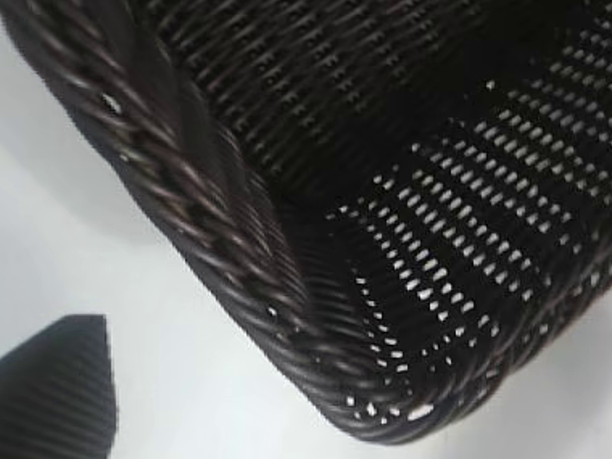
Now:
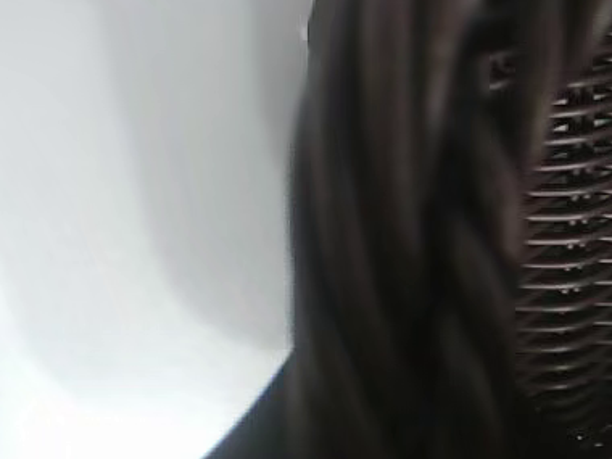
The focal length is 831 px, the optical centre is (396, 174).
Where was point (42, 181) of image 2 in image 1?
[15, 115]
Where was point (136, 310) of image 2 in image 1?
[102, 178]
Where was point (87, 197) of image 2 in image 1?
[45, 117]
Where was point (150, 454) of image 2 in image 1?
[148, 268]
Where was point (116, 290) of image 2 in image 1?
[86, 170]
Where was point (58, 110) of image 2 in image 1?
[7, 69]
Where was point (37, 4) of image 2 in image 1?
out of view
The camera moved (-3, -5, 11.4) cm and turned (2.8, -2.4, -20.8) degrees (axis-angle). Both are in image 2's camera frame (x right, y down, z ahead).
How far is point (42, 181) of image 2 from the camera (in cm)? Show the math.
Match in image 1: (15, 115)
Lens distortion: small
Without the rotation = (15, 115) rotated by (-2.8, 2.4, 20.8) degrees = (95, 33)
Shift in y = 33 − 181 = -148 px
Pixels from centre = 33 − 174 = -141 px
Depth = (focal length × move down − pixels from centre × move ahead) ÷ shift = (831 × (-5) − (-141) × 11.4) ÷ (-148) = (-4155 − (-1607.4)) ÷ (-148) = -2547.6 ÷ (-148) = 17.2 cm
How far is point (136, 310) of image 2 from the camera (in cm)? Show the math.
Match in image 1: (102, 178)
Lens distortion: small
Without the rotation = (102, 178) rotated by (-2.8, 2.4, 20.8) degrees = (150, 120)
Shift in y = 120 − 310 = -190 px
Pixels from centre = 120 − 174 = -54 px
Depth = (focal length × move down − pixels from centre × move ahead) ÷ shift = (831 × (-5) − (-54) × 11.4) ÷ (-190) = (-4155 − (-615.6)) ÷ (-190) = -3539.4 ÷ (-190) = 18.6 cm
